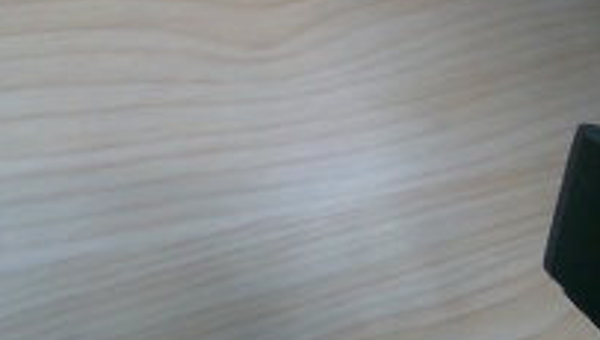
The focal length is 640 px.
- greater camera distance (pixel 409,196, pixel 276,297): pixel 409,196
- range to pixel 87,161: 13.8 cm
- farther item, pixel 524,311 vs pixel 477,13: pixel 477,13
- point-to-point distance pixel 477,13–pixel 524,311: 9.3 cm
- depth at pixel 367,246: 15.1 cm
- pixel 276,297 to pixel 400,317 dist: 2.7 cm
